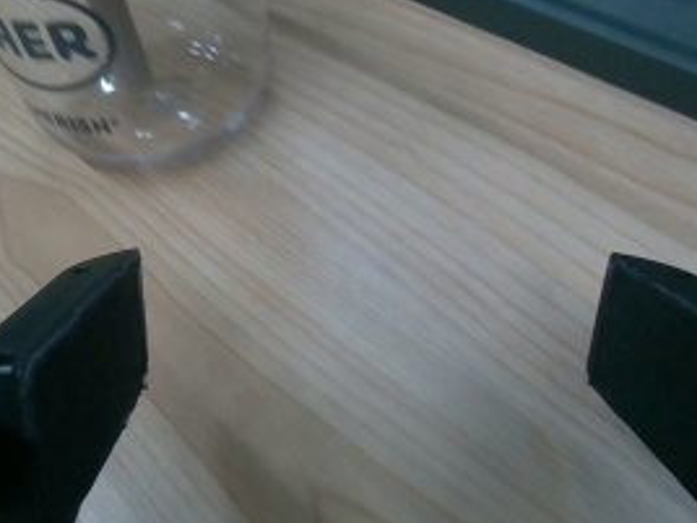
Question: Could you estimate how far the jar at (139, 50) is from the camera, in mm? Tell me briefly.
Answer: Roughly 122 mm.

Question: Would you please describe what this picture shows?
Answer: Two dark gripper fingers are held over a pale wood-grain surface, with part of a clear, rounded vessel with dark lettering at the top left and a dark greenish object at the top right.

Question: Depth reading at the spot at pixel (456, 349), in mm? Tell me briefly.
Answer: Its depth is about 126 mm.

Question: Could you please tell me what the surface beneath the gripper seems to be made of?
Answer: Light-coloured wood

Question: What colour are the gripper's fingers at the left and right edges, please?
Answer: The gripper's fingers are black.

